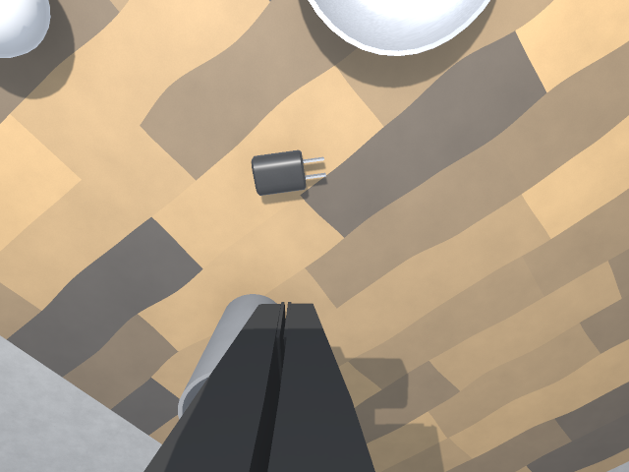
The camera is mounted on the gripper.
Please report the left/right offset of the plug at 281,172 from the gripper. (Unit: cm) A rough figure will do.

left 2 cm

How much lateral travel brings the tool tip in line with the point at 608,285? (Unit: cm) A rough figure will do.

right 30 cm

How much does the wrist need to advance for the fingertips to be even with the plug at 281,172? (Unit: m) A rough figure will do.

roughly 0.18 m

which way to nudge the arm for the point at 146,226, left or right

left

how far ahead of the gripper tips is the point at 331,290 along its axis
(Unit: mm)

roughly 205 mm

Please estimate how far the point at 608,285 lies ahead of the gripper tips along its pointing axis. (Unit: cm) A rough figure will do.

roughly 22 cm

